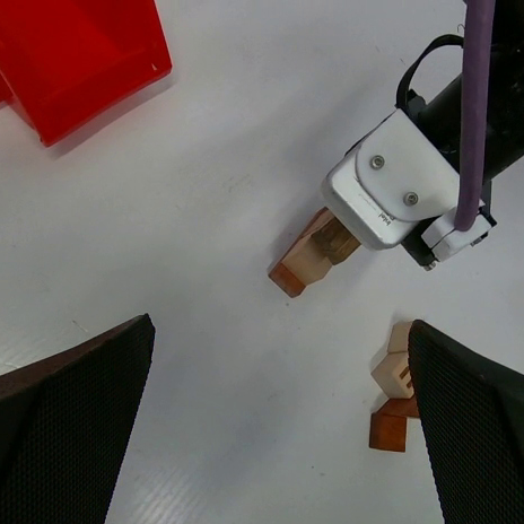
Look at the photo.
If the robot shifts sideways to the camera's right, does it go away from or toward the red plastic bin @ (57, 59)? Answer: away from
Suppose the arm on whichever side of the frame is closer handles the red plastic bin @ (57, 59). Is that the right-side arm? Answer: no
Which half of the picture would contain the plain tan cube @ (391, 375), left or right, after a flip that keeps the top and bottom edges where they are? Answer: left
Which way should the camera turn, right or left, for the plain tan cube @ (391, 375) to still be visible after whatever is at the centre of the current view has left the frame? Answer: right
